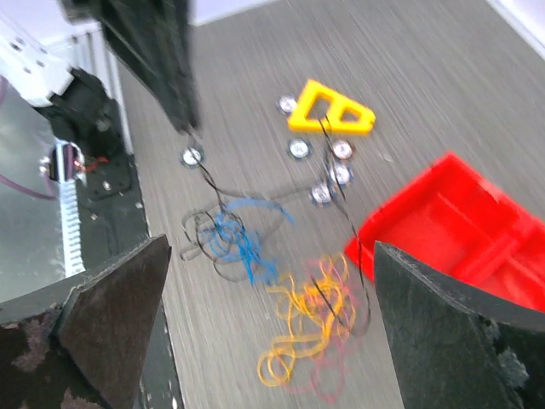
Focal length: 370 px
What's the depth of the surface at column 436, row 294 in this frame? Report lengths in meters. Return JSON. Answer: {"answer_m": 0.091}
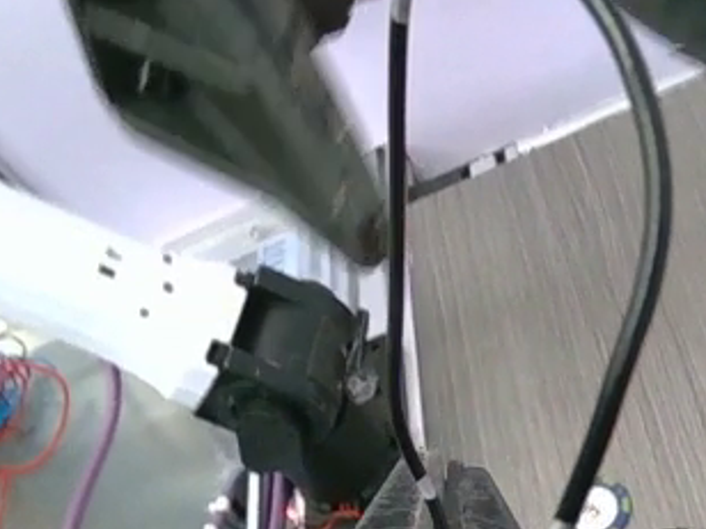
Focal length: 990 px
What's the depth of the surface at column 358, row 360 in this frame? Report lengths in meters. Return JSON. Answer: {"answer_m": 0.574}
